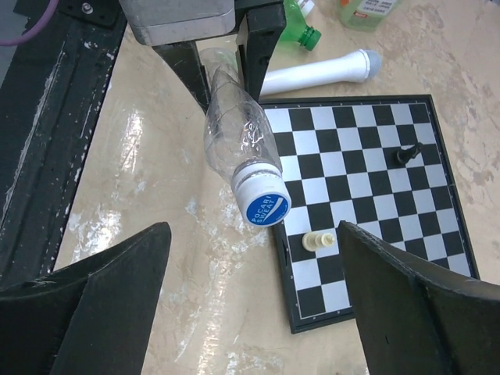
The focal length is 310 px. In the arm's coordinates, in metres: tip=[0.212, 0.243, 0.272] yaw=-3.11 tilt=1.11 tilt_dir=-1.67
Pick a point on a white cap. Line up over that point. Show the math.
White cap: pixel (259, 189)
Going straight down, the gripper lands at: (203, 249)
Error right in the picture ≈ 0.007 m
Error up in the picture ≈ 0.023 m
Picture right, in the arm's axes = (cos(yaw), sin(yaw)) = (cos(-3.11), sin(-3.11)) = (-1.000, -0.032)
Picture up, in the arm's axes = (-sin(yaw), cos(yaw)) = (0.032, -1.000)
Move = error right · picture right + error up · picture up = 0.007 · (-1.000, -0.032) + 0.023 · (0.032, -1.000) = (-0.006, -0.023) m
New position = tip + move = (0.212, 0.243) + (-0.006, -0.023) = (0.206, 0.220) m
Distance to move = √((-0.006)² + (-0.023)²) = 0.024 m
Lined up to begin with (within 0.02 m)? 0.024 ≥ 0.02, so no
